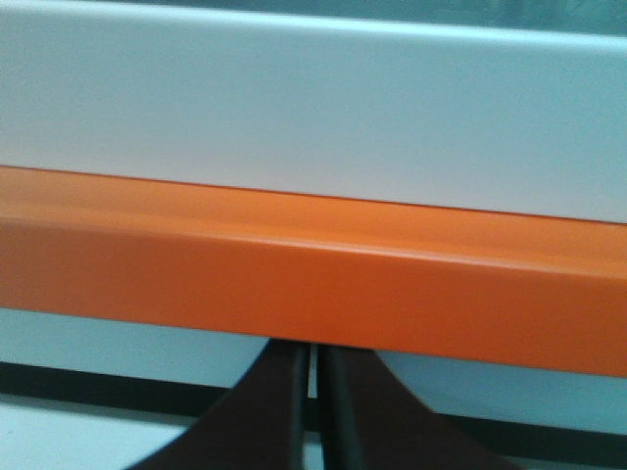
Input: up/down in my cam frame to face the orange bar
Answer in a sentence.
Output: The gripper, to aim squarely at the orange bar, must move in the image up.
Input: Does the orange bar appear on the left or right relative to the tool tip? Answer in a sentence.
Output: The orange bar is positioned to the gripper's right.
